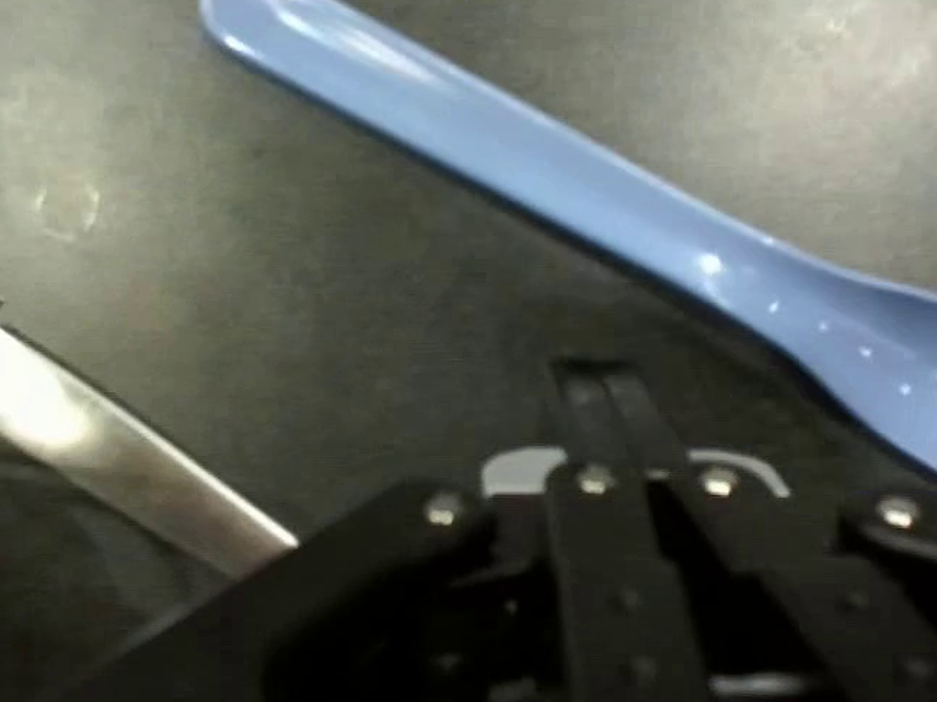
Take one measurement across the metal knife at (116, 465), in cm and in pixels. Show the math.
Physical span ≈ 1.8 cm
Edge pixels: (95, 498), (145, 423)
Apparent span = √((145 − 95)² + (498 − 423)²) = 90 px
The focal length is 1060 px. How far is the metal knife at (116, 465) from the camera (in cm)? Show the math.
Depth = focal length × physical span ÷ apparent span = 1060 × 1.8 ÷ 90 = 21.2 cm
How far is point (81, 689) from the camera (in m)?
0.091
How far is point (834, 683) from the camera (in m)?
0.087
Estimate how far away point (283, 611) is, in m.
0.101
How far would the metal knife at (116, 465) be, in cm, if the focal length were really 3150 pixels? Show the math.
Depth = focal length × physical span ÷ apparent span = 3150 × 1.8 ÷ 90 = 63.0 cm
